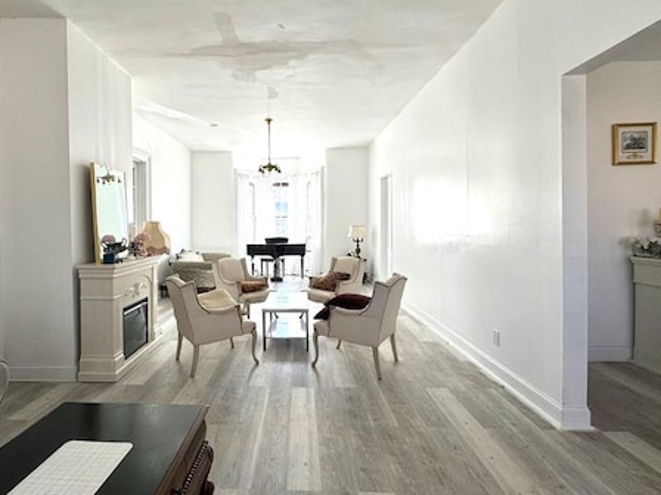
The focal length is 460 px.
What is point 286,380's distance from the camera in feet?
12.6

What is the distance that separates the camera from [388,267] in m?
8.61

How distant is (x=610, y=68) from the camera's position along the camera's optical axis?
4.41m

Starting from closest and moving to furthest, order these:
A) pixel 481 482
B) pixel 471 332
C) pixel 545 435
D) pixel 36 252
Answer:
1. pixel 481 482
2. pixel 545 435
3. pixel 36 252
4. pixel 471 332

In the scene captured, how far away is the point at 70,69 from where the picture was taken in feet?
11.8

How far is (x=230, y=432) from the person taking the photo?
9.40ft

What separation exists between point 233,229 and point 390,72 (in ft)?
21.0

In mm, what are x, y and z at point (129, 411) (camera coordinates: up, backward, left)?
(-737, -1981, 908)

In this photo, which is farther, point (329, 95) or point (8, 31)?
point (329, 95)

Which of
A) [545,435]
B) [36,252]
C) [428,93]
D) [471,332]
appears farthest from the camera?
[428,93]

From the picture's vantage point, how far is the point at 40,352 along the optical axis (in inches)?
145

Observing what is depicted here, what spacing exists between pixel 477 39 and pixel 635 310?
2.87 m

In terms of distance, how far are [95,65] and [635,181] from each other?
5.16 metres

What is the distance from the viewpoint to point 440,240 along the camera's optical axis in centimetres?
542

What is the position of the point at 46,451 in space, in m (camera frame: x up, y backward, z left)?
(-0.76, -1.61, 1.06)

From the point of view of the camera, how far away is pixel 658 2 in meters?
2.21

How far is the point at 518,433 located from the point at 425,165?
3.65 m

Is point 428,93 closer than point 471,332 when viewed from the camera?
No

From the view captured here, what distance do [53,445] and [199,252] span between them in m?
8.37

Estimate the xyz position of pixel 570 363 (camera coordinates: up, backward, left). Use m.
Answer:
(-0.72, -3.08, -1.48)

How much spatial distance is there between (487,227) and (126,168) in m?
3.81

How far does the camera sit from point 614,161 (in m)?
4.50

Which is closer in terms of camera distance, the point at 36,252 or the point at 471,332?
the point at 36,252
